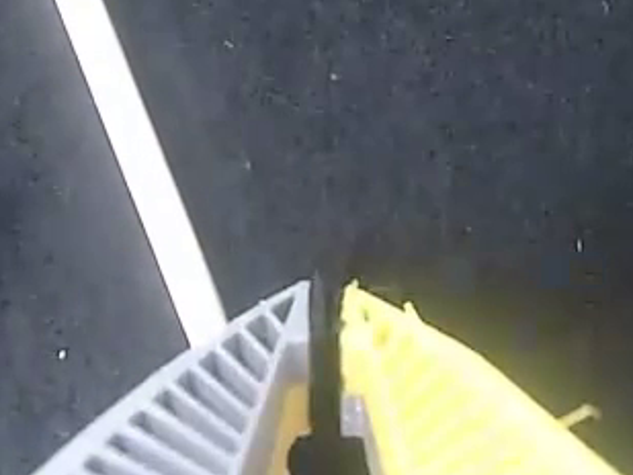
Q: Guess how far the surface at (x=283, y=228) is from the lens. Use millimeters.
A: Maybe 134 millimeters.
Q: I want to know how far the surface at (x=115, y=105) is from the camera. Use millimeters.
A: Estimated at 136 millimeters.
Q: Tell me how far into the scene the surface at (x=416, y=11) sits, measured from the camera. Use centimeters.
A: Its depth is about 13 centimeters.
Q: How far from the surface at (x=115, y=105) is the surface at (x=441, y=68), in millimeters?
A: That's roughly 47 millimeters.
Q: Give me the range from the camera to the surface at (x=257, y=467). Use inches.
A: Its depth is about 4 inches.
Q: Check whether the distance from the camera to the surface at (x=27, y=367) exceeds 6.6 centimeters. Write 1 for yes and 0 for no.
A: 1
